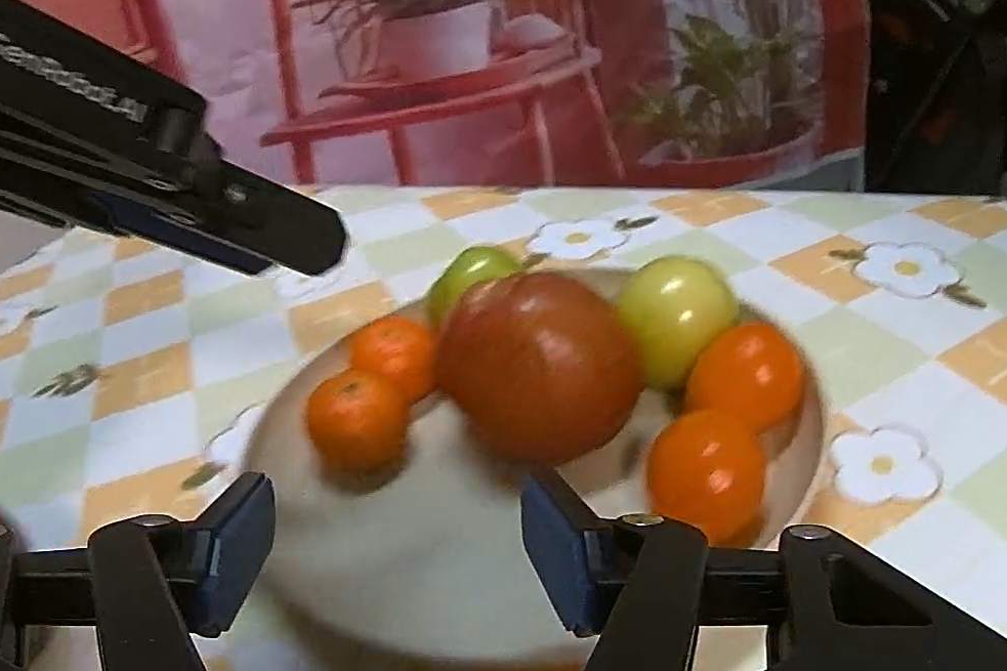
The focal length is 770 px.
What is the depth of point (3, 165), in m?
0.18
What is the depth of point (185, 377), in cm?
37.0
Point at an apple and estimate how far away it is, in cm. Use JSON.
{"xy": [678, 303], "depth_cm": 24.8}
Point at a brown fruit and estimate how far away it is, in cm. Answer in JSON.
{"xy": [536, 359], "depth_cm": 22.8}
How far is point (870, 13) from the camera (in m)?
1.06
